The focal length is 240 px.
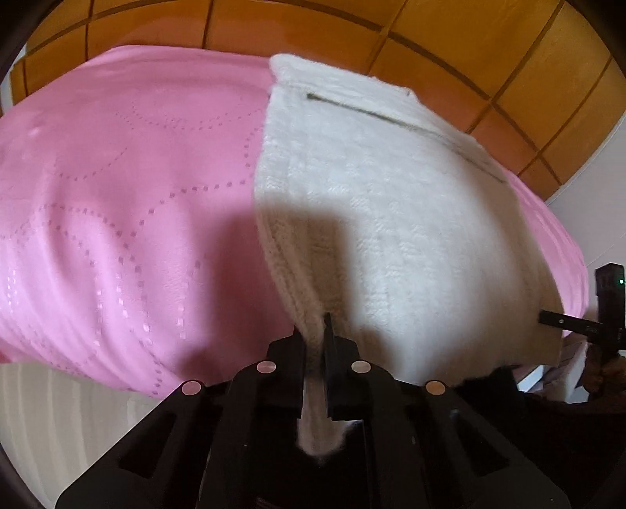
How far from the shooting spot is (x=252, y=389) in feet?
0.21

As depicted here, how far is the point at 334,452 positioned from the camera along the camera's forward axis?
3.45 inches

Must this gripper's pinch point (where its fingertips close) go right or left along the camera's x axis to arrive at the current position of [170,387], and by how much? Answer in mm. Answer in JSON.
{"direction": "left", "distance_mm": 64}

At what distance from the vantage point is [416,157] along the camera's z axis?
23.7 centimetres

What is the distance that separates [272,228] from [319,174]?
6.7 centimetres

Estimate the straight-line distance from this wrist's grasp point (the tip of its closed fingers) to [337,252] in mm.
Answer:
45

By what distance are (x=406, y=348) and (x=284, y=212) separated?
106mm

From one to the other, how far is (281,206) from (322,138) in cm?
10.0

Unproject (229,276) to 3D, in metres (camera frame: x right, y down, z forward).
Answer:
(-0.042, 0.006, 0.117)

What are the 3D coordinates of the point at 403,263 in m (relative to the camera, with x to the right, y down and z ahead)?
(0.059, -0.001, 0.152)

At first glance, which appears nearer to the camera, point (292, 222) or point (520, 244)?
point (292, 222)

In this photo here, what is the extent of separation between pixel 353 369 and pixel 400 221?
128 millimetres

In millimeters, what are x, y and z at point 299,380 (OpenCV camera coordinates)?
(-5, 38, 74)

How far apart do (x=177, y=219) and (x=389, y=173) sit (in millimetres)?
175

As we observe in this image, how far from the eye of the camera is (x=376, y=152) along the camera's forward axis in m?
0.21

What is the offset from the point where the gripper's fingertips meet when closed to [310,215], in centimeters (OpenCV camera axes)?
(-0.1, -6.5, 1.7)

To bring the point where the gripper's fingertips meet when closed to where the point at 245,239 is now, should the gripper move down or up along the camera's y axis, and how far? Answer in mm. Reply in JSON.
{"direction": "up", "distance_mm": 49}

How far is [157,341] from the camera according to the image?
9.0cm

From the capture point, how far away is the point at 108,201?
112 millimetres

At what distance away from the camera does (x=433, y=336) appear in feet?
0.45

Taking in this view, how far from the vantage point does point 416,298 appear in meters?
0.14

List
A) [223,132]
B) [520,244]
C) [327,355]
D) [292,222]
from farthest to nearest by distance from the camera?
[520,244] → [223,132] → [292,222] → [327,355]

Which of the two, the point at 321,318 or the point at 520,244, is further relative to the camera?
the point at 520,244

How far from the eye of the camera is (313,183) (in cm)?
16.2

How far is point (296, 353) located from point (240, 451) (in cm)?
4.8

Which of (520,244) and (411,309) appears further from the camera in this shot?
(520,244)

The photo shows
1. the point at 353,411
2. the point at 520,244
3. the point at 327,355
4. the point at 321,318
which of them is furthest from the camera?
the point at 520,244
